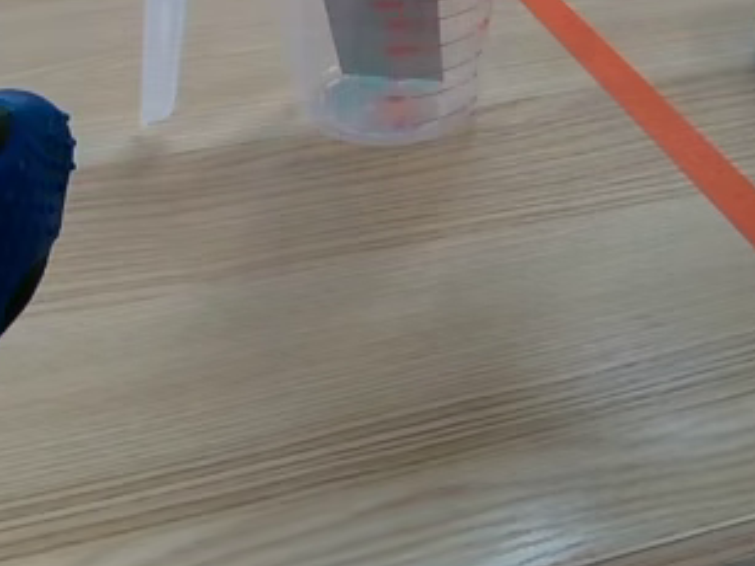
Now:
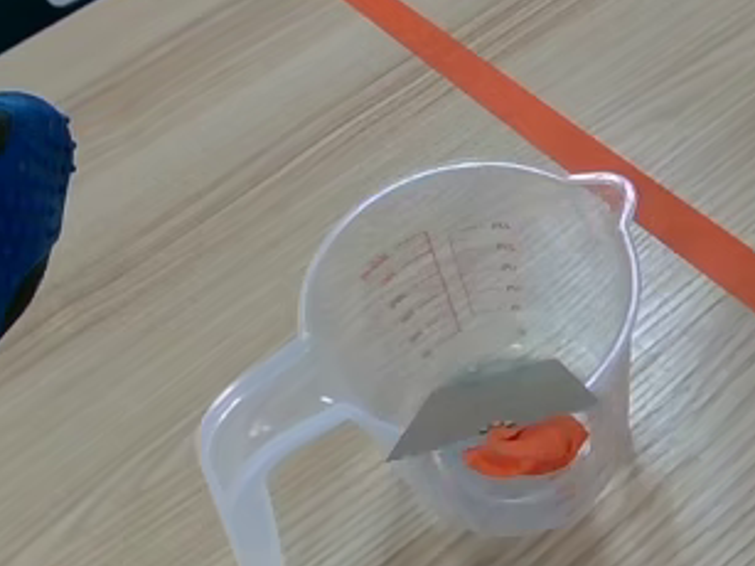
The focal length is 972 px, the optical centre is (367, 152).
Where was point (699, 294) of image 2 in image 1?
[577, 81]
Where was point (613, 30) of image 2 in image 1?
out of view
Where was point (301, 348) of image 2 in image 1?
out of view
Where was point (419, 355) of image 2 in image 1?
hidden
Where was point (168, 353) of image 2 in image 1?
hidden
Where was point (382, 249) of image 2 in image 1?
out of view
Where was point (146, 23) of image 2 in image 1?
out of view
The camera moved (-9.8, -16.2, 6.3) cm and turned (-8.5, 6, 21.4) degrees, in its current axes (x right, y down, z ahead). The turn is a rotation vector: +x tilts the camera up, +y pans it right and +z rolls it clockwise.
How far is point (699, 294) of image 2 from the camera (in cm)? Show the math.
In image 1: (577, 81)
Lens distortion: small
With the camera's turn undone = (577, 81) rotated by (8.5, -6, -21.4) degrees = (411, -116)
Shift in y = -116 - 294 = -410 px
Pixels from centre = -116 - 152 = -268 px
Depth = (focal length * move down - pixels from centre * move ahead) / shift = (972 * (-16.2) - (-268) * 6.3) / (-410) = (-15746.4 - (-1688.4)) / (-410) = -14058 / (-410) = 34.3 cm
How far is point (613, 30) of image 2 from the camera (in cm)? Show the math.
In image 1: out of view, so can't triangulate
Depth ≈ 45.0 cm
